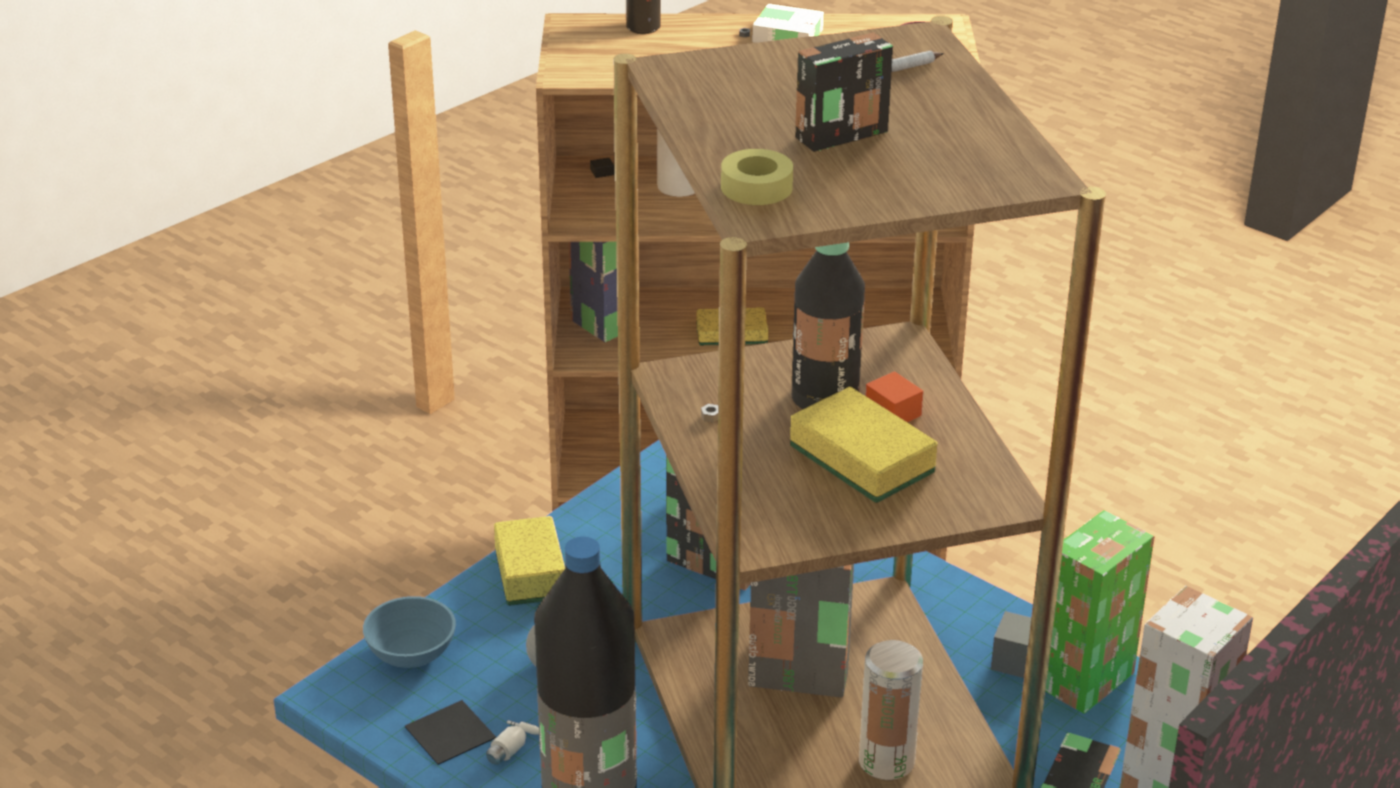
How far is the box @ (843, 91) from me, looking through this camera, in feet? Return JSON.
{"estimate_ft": 5.9}

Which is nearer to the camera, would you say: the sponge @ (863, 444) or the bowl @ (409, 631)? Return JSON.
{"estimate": "sponge"}

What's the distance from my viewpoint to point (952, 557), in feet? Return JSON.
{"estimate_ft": 13.0}

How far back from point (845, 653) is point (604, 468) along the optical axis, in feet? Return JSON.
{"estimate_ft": 5.0}

